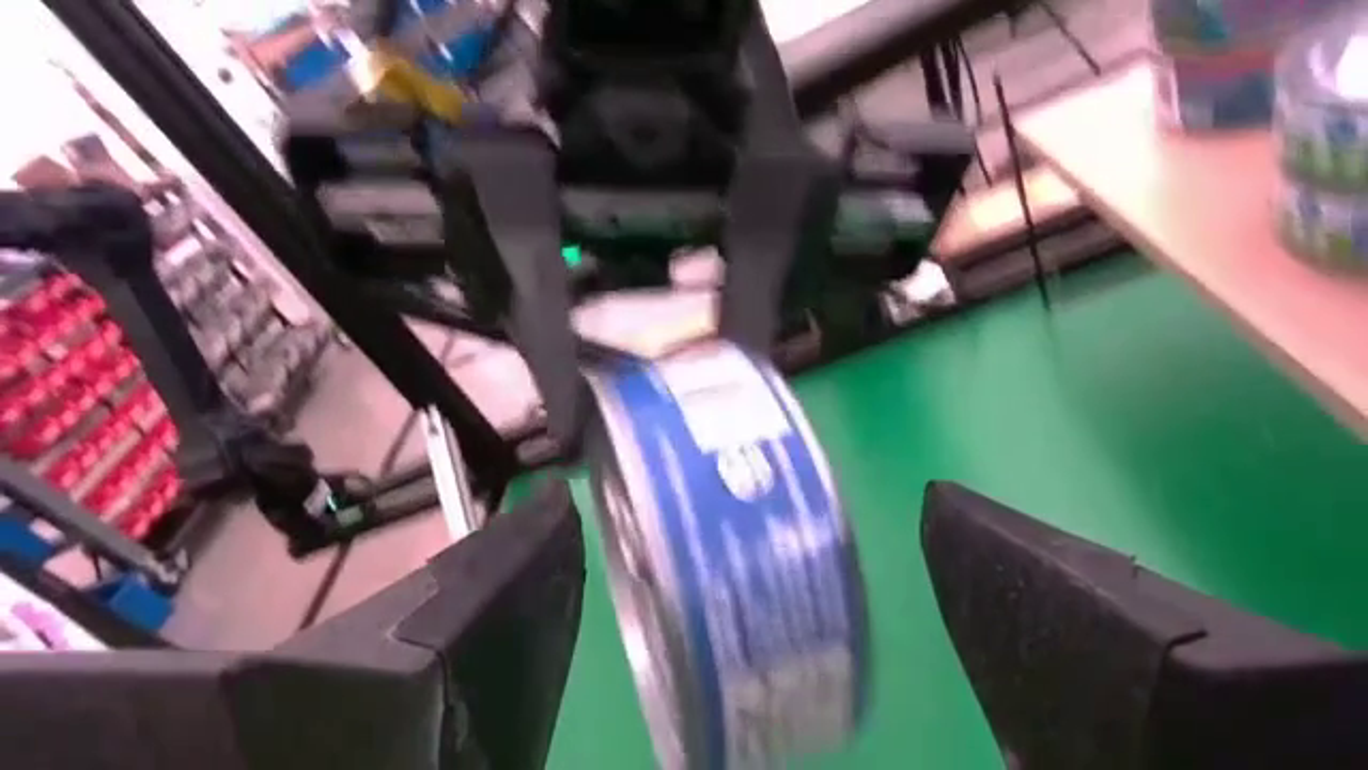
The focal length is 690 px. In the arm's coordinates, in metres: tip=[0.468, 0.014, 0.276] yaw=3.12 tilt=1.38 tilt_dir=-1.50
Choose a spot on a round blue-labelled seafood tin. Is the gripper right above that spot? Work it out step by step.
Round blue-labelled seafood tin: at (727, 544)
Spot straight below the gripper: (776, 532)
Offset right in the picture: about -0.008 m
Offset up in the picture: about -0.001 m
Picture right, in the arm's axes = (cos(yaw), sin(yaw)) = (cos(3.12), sin(3.12)) = (-1.000, 0.022)
Picture up, in the arm's axes = (-sin(yaw), cos(yaw)) = (-0.022, -1.000)
Move = offset right * picture right + offset up * picture up = -0.008 * (-1.000, 0.022) + (-0.001) * (-0.022, -1.000) = (0.008, 0.001) m
Target = tip + move = (0.468, 0.014) + (0.008, 0.001) = (0.476, 0.015) m
Length of the move = sqrt(0.008^2 + 0.001^2) = 0.008 m
Lined up (within 0.02 m)? 0.008 < 0.02, so yes
